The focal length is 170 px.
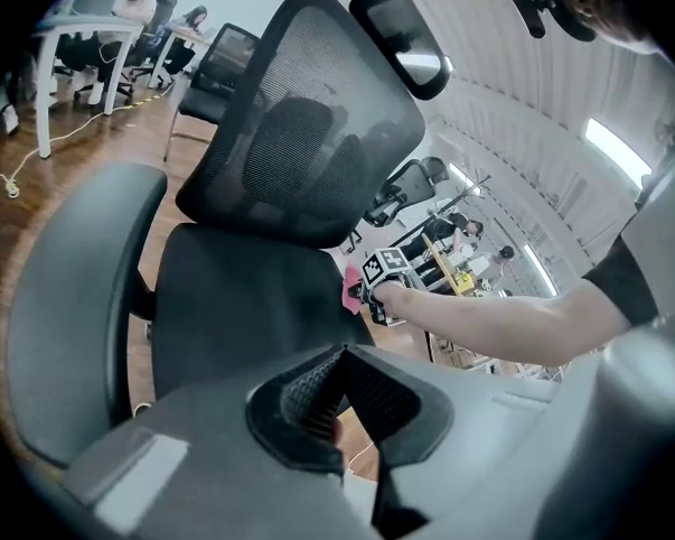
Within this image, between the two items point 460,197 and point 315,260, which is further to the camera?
point 460,197

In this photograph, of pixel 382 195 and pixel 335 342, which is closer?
pixel 335 342

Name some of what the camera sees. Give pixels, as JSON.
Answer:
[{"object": "mesh backrest", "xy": [306, 128]}, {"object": "headrest", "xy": [401, 39]}]

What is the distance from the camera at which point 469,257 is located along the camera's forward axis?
151.4 centimetres

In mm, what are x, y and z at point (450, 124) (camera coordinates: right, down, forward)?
(2688, -3485, 2815)

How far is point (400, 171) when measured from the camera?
1.24 meters

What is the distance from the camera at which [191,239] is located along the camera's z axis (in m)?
0.27

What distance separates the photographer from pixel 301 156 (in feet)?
1.00

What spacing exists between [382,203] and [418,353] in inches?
67.34

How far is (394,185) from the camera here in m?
1.33

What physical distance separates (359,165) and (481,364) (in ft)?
10.26

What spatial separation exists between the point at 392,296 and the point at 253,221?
34.9cm

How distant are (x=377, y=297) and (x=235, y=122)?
0.42 m

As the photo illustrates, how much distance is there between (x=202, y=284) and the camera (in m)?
0.25

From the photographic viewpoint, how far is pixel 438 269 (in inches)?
56.27

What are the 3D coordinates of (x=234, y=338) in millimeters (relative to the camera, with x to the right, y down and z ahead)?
(-169, 113, 244)

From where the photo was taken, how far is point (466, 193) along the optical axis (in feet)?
4.80
